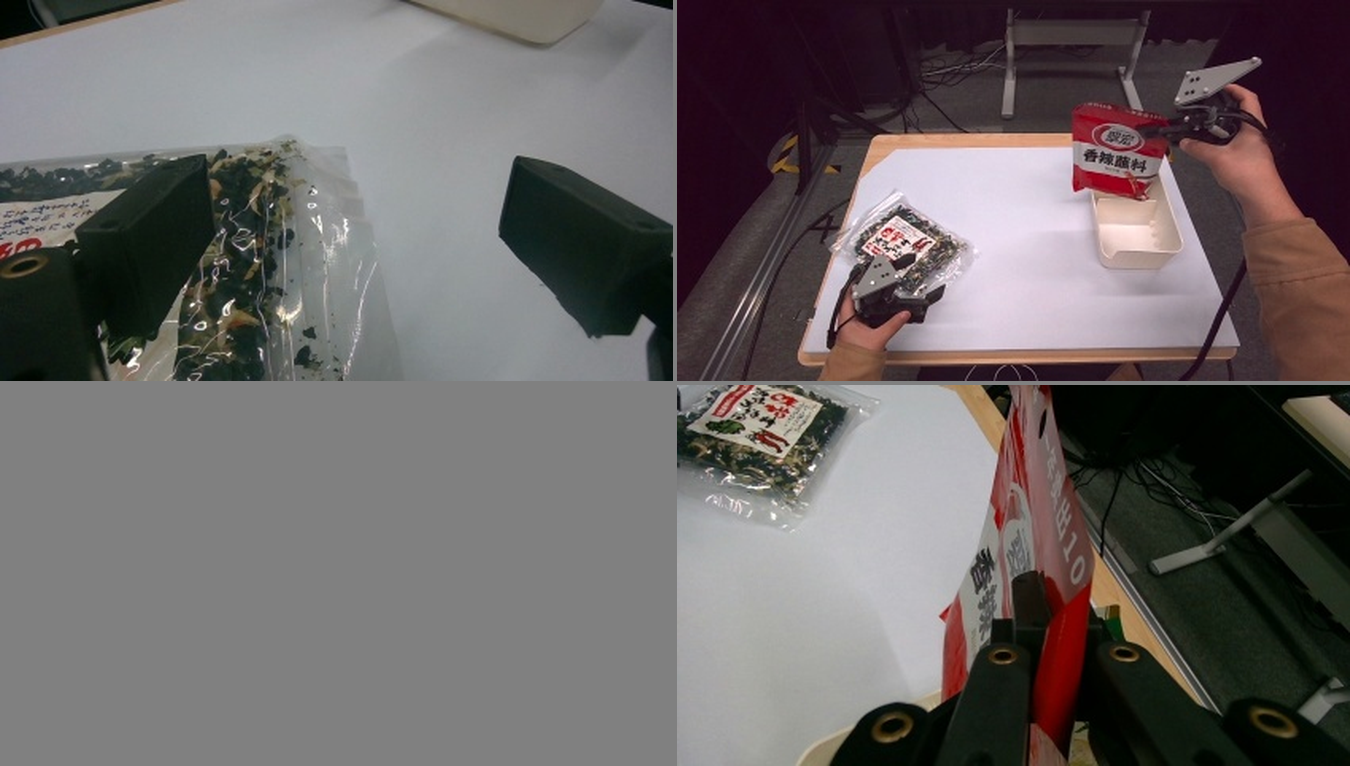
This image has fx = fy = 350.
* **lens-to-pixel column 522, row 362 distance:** 14.3 centimetres
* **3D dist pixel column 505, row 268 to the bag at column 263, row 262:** 12.0 centimetres
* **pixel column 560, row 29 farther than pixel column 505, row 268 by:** 15.4 centimetres
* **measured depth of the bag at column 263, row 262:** 15.1 centimetres
